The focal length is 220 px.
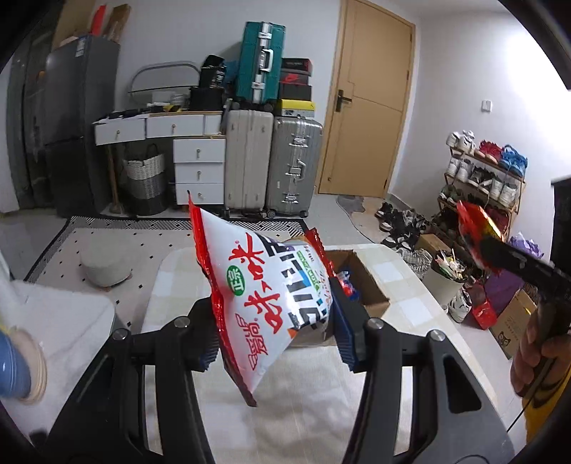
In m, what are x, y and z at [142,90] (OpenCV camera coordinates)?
(-1.175, -1.144, 1.356)

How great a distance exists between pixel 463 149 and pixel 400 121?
41.95 inches

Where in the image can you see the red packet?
(474,228)

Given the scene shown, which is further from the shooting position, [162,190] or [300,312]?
[162,190]

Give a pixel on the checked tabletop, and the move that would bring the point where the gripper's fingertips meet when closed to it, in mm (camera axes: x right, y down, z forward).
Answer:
(410, 296), offset (372, 171, 402)

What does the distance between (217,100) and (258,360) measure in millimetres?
1572

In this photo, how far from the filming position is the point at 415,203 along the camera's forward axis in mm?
2067

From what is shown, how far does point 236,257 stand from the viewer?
9.6 cm

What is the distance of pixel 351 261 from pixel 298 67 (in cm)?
156.1

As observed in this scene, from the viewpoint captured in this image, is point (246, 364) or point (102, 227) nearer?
point (246, 364)

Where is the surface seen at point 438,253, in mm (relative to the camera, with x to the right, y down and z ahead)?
(905, 165, 1027)

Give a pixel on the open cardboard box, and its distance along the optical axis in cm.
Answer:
(367,281), 47.4 cm

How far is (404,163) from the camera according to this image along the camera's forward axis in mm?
2222

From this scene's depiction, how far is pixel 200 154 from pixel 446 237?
1984mm

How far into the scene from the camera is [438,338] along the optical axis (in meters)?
0.066

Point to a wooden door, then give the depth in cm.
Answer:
(367, 106), 193.8 cm

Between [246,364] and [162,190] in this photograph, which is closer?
[246,364]

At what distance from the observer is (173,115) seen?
48.46 inches

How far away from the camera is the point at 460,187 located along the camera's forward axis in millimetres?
1348

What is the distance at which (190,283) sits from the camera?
507mm

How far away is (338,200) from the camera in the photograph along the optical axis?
2313 millimetres
